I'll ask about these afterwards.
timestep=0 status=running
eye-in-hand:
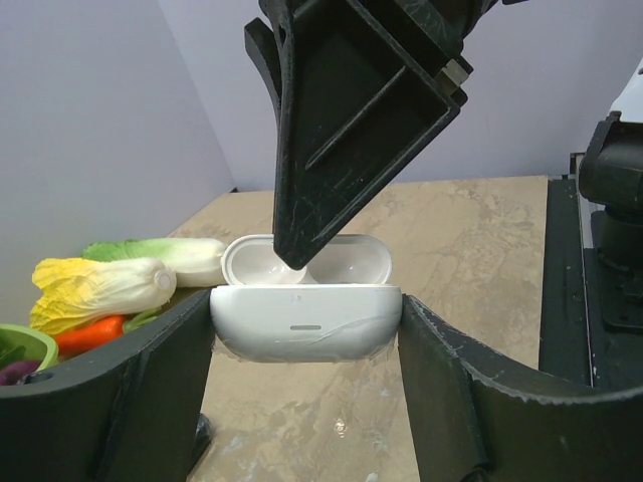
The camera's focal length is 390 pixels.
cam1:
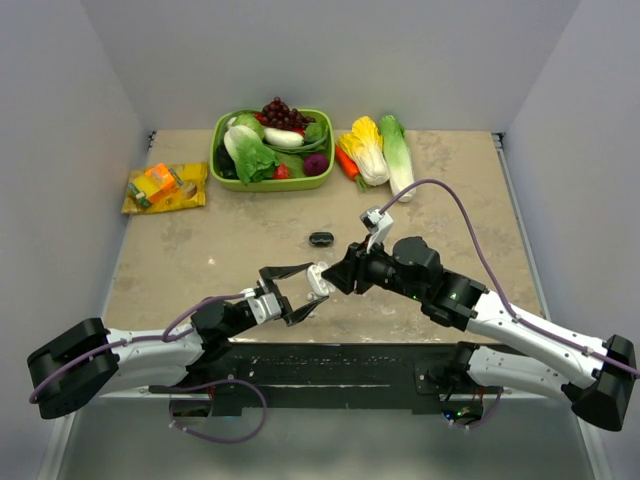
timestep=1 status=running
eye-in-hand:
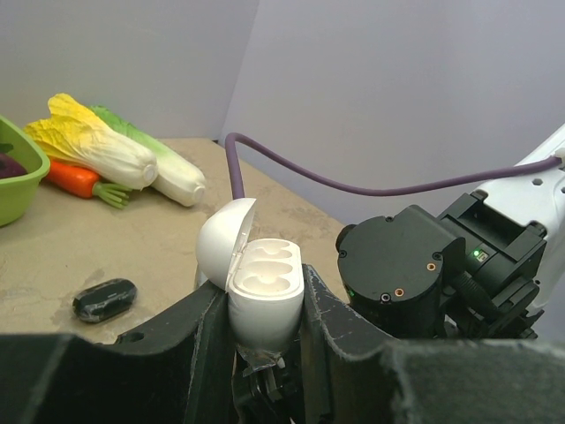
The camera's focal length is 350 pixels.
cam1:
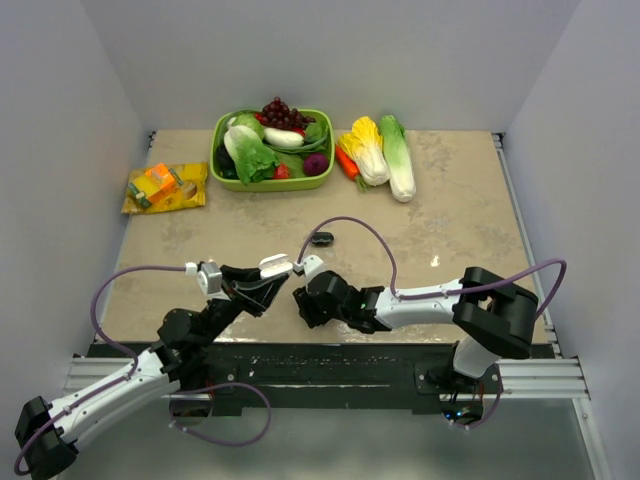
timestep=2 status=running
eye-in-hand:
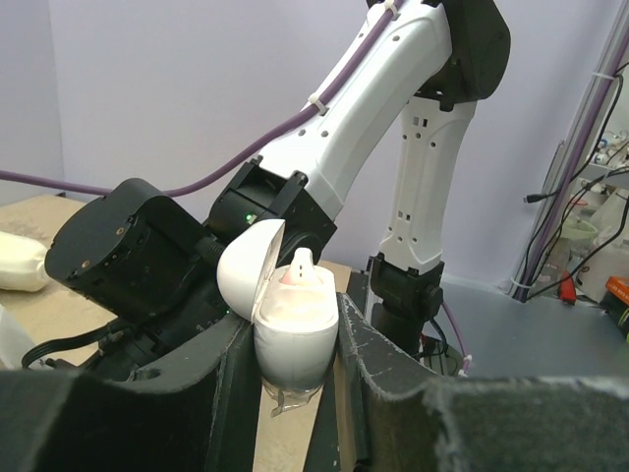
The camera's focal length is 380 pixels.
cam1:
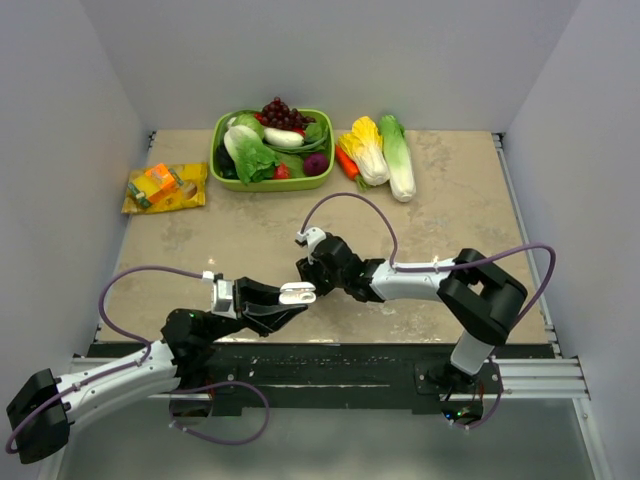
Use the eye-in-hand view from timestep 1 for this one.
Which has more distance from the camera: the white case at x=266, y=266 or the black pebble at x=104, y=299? black pebble
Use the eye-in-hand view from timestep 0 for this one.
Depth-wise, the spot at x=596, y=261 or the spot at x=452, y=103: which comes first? spot at x=452, y=103
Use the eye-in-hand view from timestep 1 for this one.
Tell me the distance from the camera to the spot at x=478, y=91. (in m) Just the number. 0.658
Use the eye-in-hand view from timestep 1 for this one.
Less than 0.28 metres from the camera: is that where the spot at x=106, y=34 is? no
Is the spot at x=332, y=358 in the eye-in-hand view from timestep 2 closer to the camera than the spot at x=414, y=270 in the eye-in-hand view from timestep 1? yes
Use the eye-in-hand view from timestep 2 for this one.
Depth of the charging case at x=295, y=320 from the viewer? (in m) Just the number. 0.106
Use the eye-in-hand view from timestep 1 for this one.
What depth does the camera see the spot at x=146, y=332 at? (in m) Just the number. 0.076
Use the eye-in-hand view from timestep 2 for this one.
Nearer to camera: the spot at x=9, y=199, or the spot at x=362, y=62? spot at x=362, y=62
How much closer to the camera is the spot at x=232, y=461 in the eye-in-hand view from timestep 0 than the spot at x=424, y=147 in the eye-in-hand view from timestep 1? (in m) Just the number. 0.393
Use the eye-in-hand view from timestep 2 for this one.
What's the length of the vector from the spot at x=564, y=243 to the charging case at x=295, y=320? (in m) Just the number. 0.804
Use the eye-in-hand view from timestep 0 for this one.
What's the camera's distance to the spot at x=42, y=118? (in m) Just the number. 0.612
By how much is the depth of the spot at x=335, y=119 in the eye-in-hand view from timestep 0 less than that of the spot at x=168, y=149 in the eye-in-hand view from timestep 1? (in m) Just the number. 0.483
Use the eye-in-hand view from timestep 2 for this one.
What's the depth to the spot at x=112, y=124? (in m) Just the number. 0.818
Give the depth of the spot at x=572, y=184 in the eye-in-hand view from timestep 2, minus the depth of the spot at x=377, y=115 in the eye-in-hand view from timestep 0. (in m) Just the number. 0.522
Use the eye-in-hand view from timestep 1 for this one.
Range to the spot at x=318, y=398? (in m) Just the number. 0.065
